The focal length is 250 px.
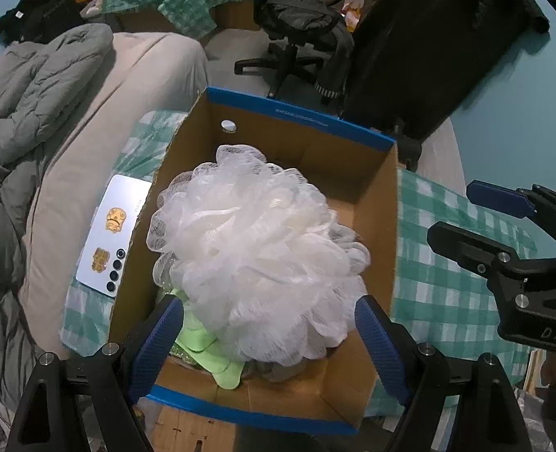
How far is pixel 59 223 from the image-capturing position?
487 mm

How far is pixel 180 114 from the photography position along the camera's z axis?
34.4 cm

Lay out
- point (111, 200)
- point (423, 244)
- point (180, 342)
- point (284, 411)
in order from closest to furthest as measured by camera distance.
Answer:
point (284, 411), point (180, 342), point (111, 200), point (423, 244)

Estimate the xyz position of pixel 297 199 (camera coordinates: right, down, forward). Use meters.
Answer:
(0.012, -0.016, 0.154)

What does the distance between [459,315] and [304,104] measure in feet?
4.194

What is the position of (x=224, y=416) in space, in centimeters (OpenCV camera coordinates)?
(-4.0, 14.7, 14.9)

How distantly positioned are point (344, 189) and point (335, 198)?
0.022m

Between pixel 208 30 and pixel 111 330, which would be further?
pixel 208 30

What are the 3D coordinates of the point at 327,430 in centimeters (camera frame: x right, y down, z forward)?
(4.3, 16.8, 15.2)

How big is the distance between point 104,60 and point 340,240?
110.3 cm

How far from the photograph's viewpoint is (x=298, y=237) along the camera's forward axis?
152mm

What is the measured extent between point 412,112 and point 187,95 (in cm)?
100.3

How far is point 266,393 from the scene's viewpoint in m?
0.233

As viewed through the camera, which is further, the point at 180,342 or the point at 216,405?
the point at 180,342

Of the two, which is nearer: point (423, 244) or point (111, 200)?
point (111, 200)

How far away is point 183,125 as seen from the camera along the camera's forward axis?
21.6 centimetres

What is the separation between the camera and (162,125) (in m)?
0.332

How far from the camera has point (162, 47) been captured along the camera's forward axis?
716 millimetres

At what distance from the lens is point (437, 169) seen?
0.990 m

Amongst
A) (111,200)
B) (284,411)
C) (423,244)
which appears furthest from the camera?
(423,244)

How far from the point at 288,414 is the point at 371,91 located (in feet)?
3.814

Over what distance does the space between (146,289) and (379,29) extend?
110.5 cm

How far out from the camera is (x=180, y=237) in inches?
5.62
